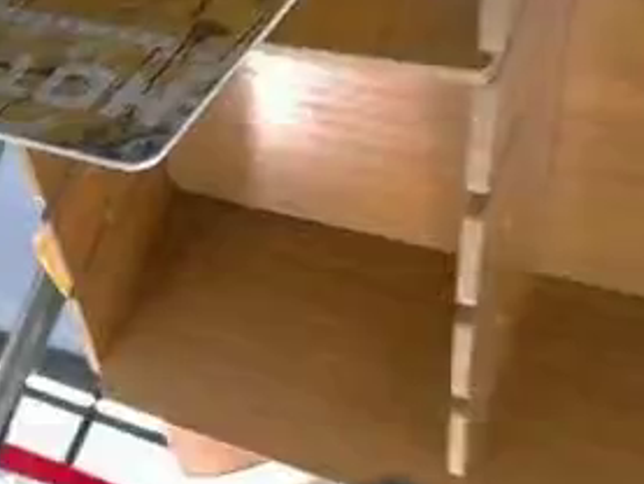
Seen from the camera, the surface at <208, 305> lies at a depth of 27.6cm.
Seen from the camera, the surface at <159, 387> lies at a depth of 26.3cm.
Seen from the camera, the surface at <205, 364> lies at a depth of 26.7cm.
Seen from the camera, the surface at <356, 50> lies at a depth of 17.2cm.
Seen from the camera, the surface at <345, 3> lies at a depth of 17.9cm.
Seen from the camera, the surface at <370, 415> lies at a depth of 25.6cm.
